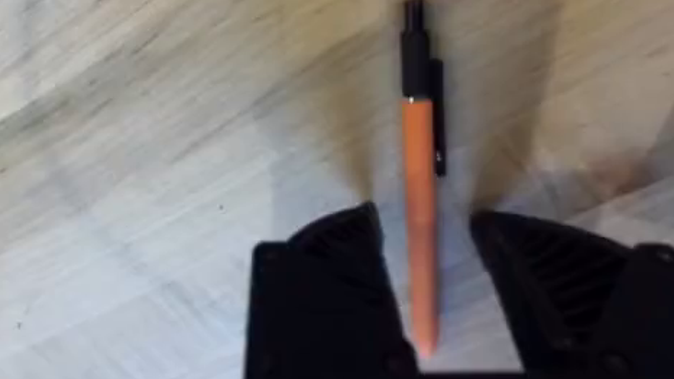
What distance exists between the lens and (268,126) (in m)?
0.200

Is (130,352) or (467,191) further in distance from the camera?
(130,352)

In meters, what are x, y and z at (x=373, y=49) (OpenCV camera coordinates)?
(0.013, -0.050, 0.190)

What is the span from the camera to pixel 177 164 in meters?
0.206

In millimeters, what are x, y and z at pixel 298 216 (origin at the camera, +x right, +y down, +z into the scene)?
(-16, 11, 213)

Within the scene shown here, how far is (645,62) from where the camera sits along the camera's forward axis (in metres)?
0.191

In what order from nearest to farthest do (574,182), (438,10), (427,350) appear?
(438,10)
(574,182)
(427,350)

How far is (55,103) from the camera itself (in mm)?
198

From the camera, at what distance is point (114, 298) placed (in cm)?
22.8

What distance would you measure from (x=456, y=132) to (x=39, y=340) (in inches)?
8.15

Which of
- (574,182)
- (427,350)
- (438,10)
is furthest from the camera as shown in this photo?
(427,350)

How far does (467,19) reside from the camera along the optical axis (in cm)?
18.6

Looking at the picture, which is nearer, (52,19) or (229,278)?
(52,19)

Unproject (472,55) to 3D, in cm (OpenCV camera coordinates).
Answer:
(4.8, -4.7, 19.0)

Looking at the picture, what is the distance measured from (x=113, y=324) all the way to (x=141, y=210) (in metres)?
0.060

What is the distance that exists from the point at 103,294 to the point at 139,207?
47 millimetres

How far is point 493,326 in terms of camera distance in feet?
0.752

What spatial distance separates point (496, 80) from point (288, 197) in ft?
0.292

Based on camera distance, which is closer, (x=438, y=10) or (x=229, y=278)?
(x=438, y=10)

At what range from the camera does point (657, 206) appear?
0.209m

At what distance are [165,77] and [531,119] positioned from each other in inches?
5.36

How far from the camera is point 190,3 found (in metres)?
0.185

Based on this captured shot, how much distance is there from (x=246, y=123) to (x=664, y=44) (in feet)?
0.490
